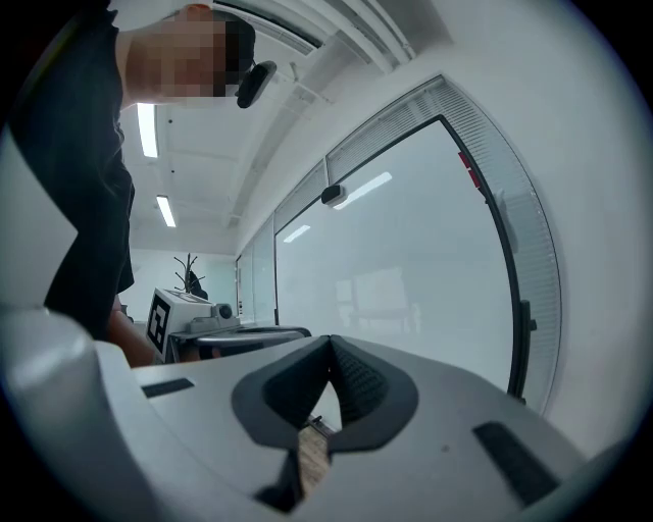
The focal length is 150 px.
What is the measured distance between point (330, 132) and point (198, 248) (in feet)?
14.564

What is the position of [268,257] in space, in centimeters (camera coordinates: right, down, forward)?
(-85.5, -5.6, 212.8)

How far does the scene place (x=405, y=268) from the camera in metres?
0.431

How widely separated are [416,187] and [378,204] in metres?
0.143

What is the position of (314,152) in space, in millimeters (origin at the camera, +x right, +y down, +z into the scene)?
(-136, -1096, 1354)

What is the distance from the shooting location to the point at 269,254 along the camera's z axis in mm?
2099

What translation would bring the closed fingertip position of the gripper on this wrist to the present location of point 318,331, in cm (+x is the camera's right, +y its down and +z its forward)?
(-4.0, 29.9, 61.9)

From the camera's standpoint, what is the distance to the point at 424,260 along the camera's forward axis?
38.9 centimetres

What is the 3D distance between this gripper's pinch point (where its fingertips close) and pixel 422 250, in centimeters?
40.5

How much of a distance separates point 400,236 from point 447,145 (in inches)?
12.40

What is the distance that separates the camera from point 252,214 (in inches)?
113.65

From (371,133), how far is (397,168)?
0.763 metres

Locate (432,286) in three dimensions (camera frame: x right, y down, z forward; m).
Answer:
(0.281, 0.070, 0.368)

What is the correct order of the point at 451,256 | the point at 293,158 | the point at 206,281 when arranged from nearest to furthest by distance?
the point at 451,256 → the point at 293,158 → the point at 206,281

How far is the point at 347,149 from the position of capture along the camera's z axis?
1072 mm

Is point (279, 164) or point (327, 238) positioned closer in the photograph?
point (327, 238)

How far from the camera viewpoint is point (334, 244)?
66.6 cm

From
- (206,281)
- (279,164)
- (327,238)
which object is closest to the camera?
(327,238)

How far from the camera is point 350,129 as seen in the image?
1005 mm

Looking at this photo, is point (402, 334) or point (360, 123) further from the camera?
point (360, 123)

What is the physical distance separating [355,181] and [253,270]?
2.639 meters

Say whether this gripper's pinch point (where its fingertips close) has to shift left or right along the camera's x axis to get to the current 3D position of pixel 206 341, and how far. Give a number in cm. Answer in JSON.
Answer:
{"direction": "left", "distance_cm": 10.4}

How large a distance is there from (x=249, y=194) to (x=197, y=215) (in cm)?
173.8

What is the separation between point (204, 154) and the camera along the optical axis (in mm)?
1855

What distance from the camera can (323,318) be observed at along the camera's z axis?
698 millimetres

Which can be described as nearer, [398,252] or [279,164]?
[398,252]

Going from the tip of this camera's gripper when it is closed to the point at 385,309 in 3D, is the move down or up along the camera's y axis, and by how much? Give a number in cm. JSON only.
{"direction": "down", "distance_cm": 10.3}
